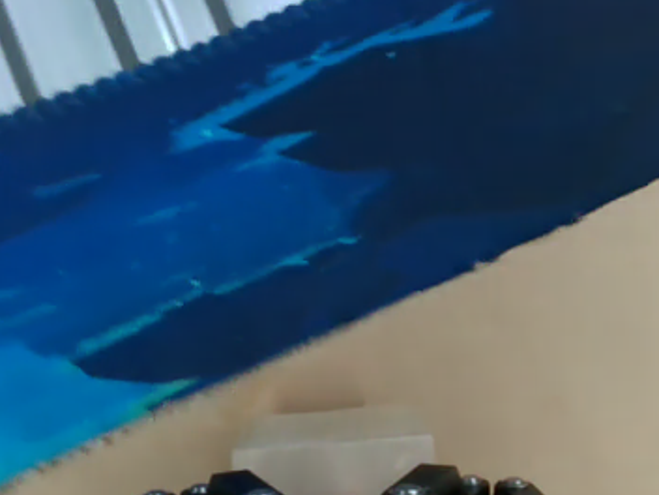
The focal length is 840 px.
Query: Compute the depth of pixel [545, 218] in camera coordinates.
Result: Roughly 13.3 inches from the viewpoint.
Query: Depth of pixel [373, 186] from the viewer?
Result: Maybe 13.2 inches.
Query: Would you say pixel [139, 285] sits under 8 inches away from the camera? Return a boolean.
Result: false
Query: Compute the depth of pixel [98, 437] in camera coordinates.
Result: Its depth is about 12.5 inches.
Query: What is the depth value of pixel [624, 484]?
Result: 12.8 inches, roughly.
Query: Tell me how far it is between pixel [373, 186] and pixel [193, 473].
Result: 5.1 inches or so.
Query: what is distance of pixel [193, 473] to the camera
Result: I'd say 12.4 inches.
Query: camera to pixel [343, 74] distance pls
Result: 13.4 inches, roughly.
